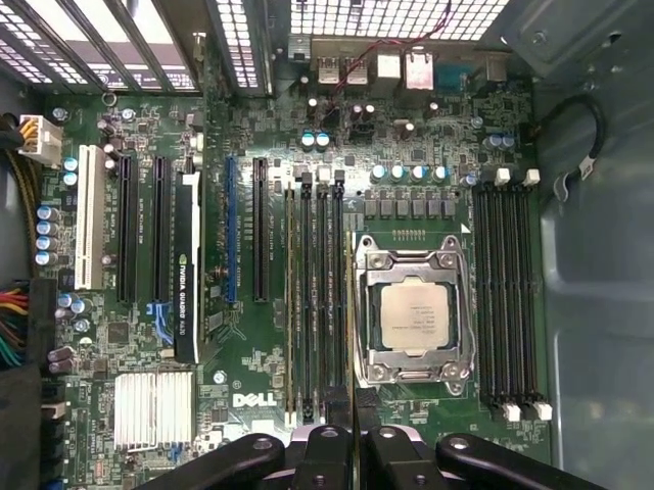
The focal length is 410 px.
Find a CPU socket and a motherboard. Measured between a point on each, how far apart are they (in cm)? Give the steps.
CPU socket: at (412, 293), depth ≈ 25.5 cm
Motherboard: at (255, 257), depth ≈ 25.4 cm
Difference in the image plane ≈ 10.1 cm
Depth difference = 25.5 - 25.4 = 0.1 cm
Distance = sqrt(difference in the image plane^2 + depth difference^2) = sqrt(10.1^2 + 0.1^2) = 10.1 cm
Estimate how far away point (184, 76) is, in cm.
23.8
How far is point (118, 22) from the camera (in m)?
0.189
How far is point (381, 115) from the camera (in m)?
0.269
